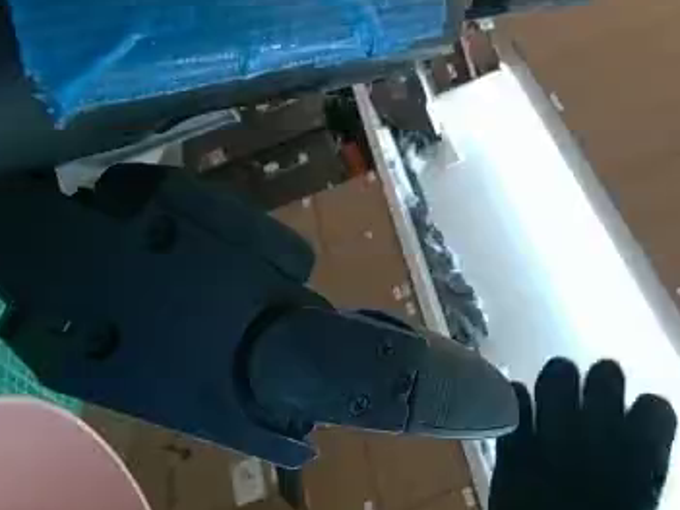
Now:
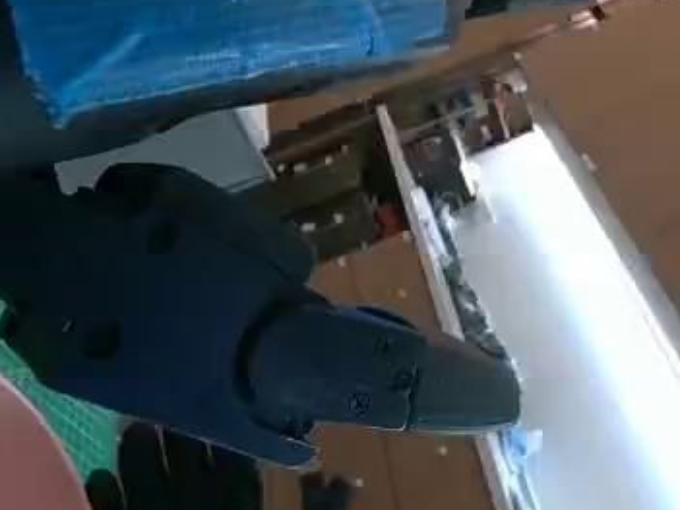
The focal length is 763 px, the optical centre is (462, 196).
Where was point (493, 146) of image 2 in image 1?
[459, 84]
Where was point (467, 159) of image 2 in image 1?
[433, 99]
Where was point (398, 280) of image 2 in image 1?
[364, 222]
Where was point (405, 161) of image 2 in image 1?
[371, 101]
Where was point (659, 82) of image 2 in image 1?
[628, 21]
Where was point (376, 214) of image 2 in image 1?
[341, 153]
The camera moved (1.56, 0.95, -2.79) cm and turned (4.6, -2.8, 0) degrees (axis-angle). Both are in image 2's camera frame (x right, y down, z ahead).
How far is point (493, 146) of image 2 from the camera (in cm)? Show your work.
Same point in image 1: (459, 84)
Lens distortion: small
Without the rotation = (459, 84) rotated by (-4.6, 2.8, 0) degrees = (496, 146)
Shift in x = 496 − 493 = 3 px, too small to triangulate
Depth by eye ≈ 380.6 cm
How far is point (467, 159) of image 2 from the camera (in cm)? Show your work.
Same point in image 1: (433, 99)
Lens distortion: small
Without the rotation = (433, 99) rotated by (-4.6, 2.8, 0) degrees = (470, 161)
Shift in x = 470 − 467 = 3 px, too small to triangulate
Depth by eye ≈ 378.9 cm
